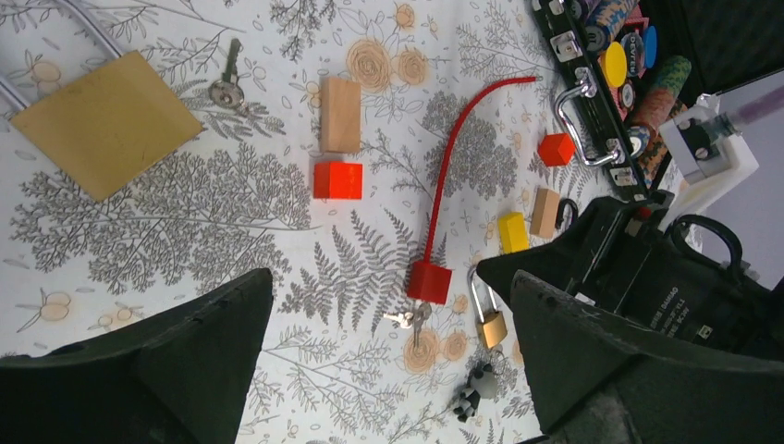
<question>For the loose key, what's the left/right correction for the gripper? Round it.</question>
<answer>Left: 10 centimeters.</answer>
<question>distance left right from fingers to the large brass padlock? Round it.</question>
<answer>Left: 14 centimeters.</answer>
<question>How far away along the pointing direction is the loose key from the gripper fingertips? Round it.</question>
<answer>14 centimeters.</answer>
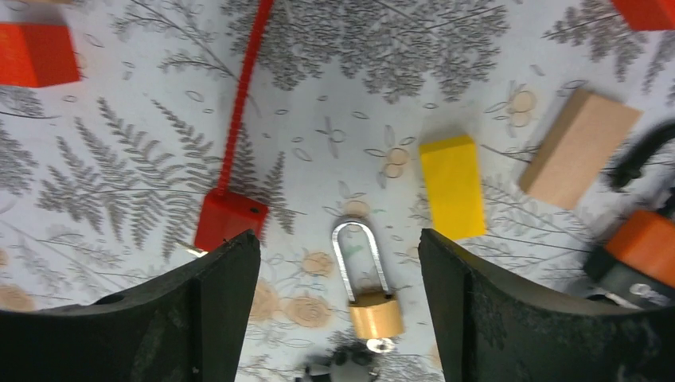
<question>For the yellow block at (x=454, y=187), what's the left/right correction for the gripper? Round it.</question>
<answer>Right: 5 centimeters.</answer>
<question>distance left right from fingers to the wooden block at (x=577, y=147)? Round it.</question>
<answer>Right: 10 centimeters.</answer>
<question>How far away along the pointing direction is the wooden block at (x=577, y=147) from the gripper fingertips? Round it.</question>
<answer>3 centimeters.</answer>
